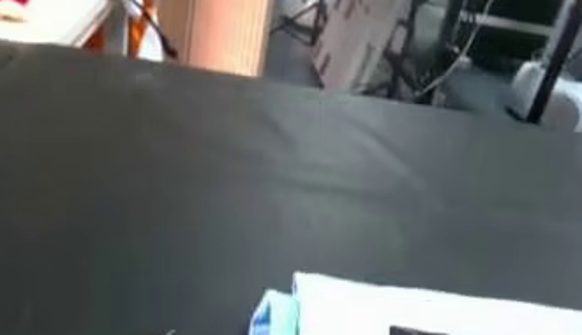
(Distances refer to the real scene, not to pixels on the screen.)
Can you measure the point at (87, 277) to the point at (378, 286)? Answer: Roughly 15 cm in a straight line.
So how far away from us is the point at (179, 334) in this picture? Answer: It's roughly 27 cm from the lens.
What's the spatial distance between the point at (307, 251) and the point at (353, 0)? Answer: Looks like 268 cm.
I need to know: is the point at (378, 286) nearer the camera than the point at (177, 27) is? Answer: yes
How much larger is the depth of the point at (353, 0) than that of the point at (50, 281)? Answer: 259 cm, approximately.
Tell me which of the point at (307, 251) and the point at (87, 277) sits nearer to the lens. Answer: The point at (87, 277) sits closer.
